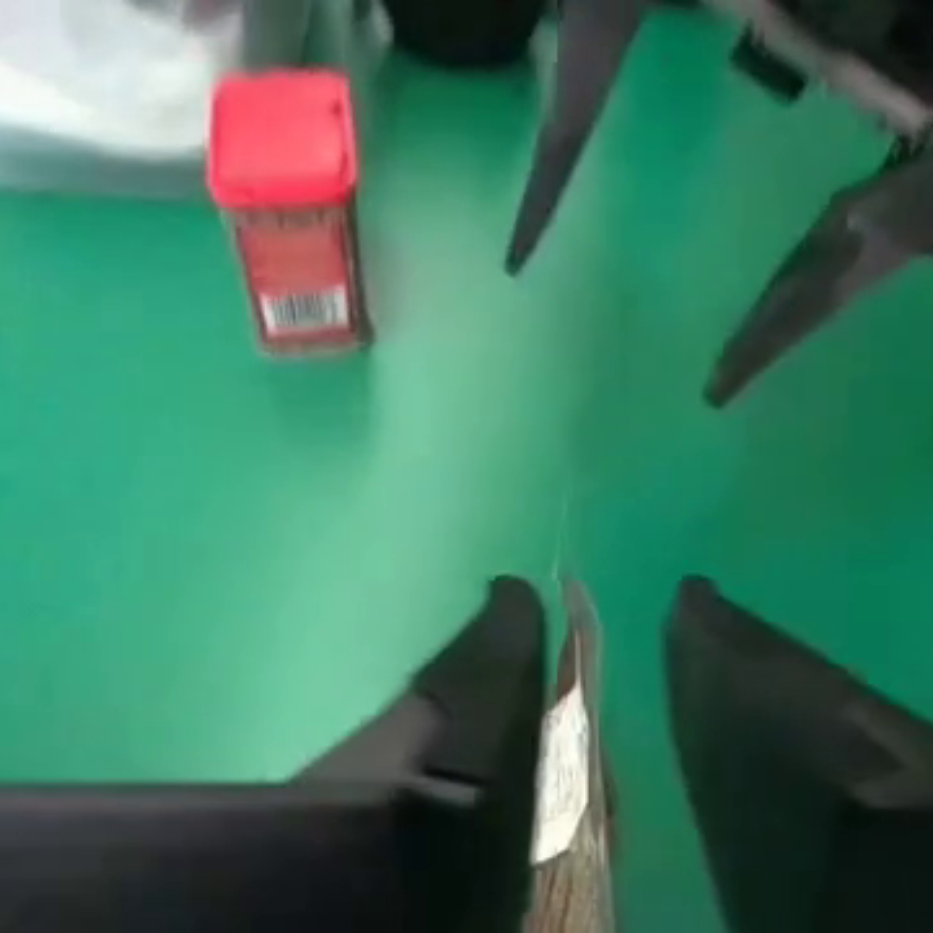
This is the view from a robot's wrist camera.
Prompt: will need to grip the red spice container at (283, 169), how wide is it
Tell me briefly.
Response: The red spice container at (283, 169) measures 42 mm across.

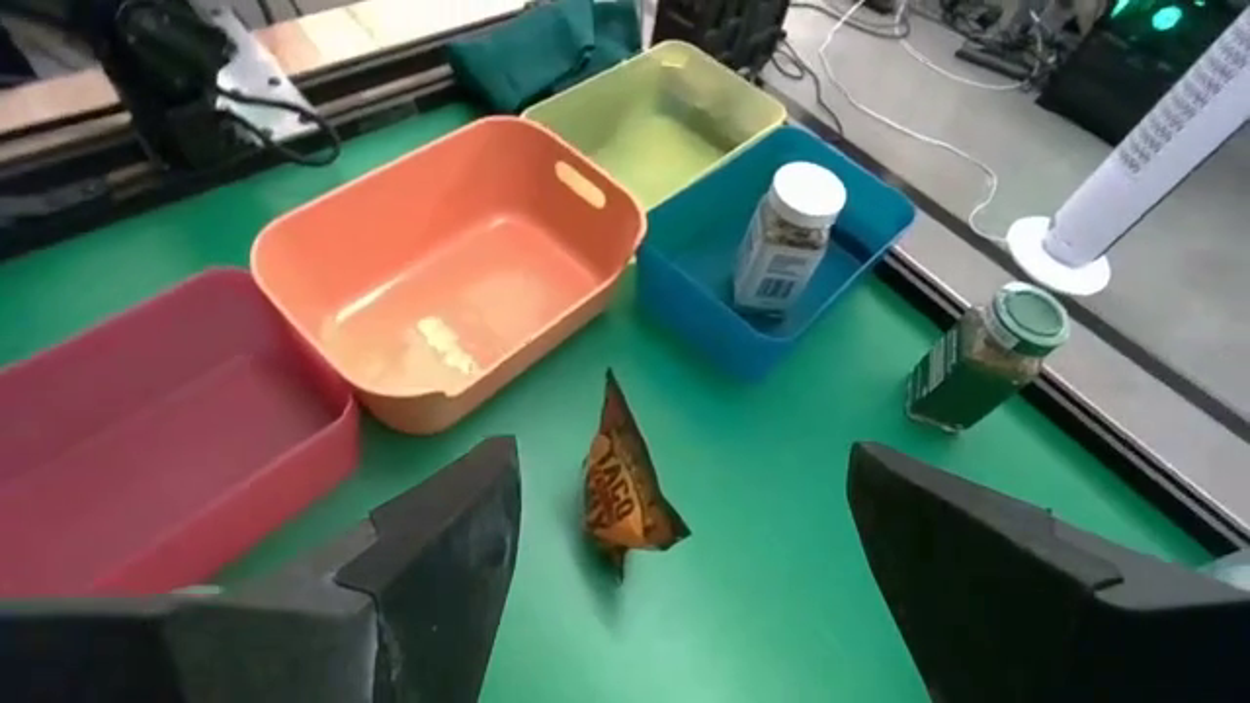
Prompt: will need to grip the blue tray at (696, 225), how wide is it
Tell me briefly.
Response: The blue tray at (696, 225) measures 133 mm across.

